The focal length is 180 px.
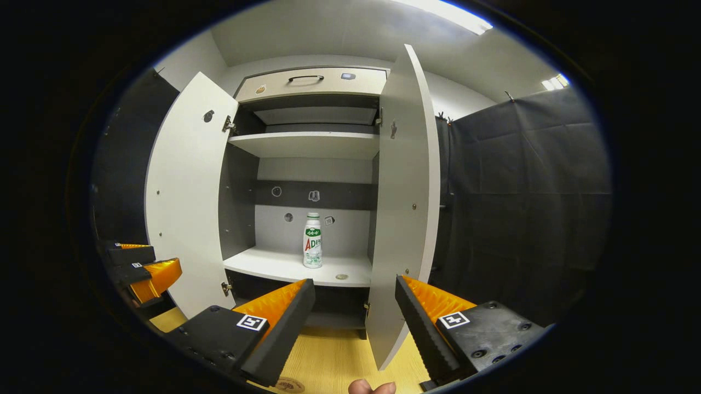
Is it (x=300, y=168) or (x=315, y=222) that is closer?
(x=315, y=222)

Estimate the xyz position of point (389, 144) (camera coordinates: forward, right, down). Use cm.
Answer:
(34.7, 7.9, -13.6)

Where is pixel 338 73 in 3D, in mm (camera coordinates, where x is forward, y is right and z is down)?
(431, -43, -479)

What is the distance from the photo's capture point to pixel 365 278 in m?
0.46

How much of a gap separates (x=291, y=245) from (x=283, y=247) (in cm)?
3.6

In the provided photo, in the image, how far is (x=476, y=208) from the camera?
2.755 ft

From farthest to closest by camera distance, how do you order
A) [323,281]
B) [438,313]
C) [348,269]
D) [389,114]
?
[348,269], [323,281], [389,114], [438,313]

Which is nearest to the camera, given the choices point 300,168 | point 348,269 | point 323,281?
point 323,281

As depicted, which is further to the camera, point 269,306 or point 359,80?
point 359,80

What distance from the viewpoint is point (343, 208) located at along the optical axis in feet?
2.39

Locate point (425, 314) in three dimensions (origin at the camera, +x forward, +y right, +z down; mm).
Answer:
(76, 43, 75)

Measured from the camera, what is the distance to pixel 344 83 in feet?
1.41

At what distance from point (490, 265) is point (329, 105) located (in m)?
1.12

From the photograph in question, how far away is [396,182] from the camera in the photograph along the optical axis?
297mm

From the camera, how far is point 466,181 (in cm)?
93.3

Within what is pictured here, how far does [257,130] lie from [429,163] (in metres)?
0.69

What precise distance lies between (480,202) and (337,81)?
3.184ft

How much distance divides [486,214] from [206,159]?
3.987 feet

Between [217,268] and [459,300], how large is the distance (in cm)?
57.2

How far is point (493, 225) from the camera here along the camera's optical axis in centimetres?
70.3

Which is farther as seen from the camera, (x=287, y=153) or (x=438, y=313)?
(x=287, y=153)

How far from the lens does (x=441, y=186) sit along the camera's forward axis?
1.08 metres

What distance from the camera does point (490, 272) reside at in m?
0.64
